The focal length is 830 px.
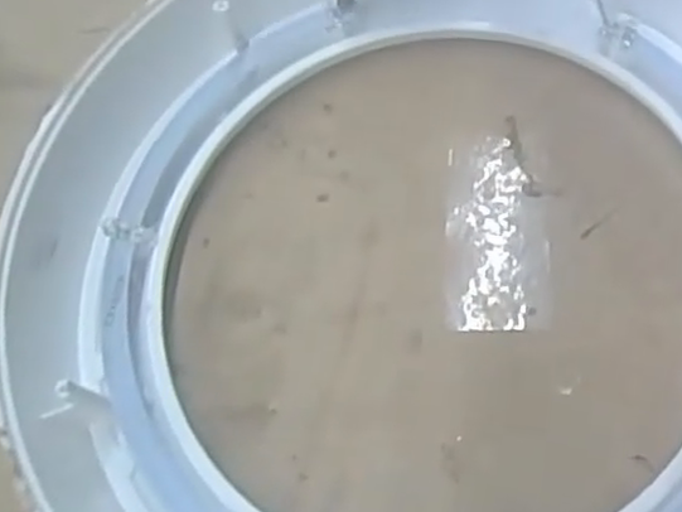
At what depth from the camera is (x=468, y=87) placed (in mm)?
255

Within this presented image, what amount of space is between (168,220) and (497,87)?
104 mm

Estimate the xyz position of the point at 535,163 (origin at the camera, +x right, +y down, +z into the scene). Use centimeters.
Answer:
(5.8, -2.8, 24.4)

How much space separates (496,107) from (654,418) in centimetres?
10.4

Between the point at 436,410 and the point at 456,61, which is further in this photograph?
the point at 456,61

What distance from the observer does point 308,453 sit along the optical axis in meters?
0.225

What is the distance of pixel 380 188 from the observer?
25.0 centimetres

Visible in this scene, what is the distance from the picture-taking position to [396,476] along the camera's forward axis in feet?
0.714

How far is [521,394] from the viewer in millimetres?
222

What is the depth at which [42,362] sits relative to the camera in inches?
8.93

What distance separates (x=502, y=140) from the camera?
248mm

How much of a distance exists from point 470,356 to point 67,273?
0.112 meters

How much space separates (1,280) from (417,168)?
0.113m

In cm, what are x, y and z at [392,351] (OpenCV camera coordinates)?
(1.5, 2.6, 23.1)

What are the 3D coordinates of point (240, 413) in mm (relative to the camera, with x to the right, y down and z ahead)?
(-26, 42, 231)

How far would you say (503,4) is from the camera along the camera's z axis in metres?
0.250

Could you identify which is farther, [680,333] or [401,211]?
[401,211]

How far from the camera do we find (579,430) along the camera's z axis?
0.215 metres

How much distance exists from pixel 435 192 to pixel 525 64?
50 millimetres

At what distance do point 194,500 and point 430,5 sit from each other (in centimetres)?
15.6

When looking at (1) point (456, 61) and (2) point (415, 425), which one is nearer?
(2) point (415, 425)
